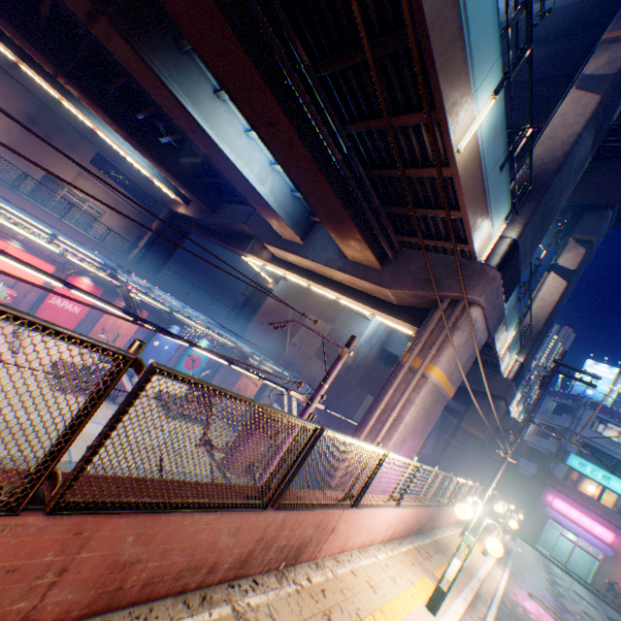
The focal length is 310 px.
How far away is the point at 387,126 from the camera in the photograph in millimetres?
2486

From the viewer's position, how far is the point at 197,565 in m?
3.37

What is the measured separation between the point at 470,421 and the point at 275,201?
1960 centimetres

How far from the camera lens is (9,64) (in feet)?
95.3

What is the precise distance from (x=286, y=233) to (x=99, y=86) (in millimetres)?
13791

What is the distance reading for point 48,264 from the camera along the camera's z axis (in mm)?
19547

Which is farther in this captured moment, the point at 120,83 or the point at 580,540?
the point at 580,540

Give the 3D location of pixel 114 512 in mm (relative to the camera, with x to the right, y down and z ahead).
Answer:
(-1499, 1551, 2381)

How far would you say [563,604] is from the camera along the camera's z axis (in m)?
15.6

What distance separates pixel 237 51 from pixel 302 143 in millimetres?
2567

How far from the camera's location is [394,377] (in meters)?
11.5

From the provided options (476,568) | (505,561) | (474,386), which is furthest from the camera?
(474,386)

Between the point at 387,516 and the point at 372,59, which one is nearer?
the point at 372,59

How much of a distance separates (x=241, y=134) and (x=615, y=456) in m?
42.5

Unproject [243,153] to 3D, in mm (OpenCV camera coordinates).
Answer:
(-2917, -6778, 13430)

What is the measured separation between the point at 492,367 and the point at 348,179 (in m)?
18.1

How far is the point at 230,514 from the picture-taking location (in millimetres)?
3436

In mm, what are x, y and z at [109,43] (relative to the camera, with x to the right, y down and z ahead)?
(-6910, -9174, 10656)

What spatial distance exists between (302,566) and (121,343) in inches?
953

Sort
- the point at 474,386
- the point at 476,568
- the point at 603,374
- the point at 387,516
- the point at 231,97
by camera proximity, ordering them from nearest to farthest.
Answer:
the point at 387,516
the point at 231,97
the point at 476,568
the point at 474,386
the point at 603,374

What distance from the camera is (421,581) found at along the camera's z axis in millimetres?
7363

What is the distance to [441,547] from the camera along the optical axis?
35.2 ft

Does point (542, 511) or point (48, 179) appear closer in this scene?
point (542, 511)
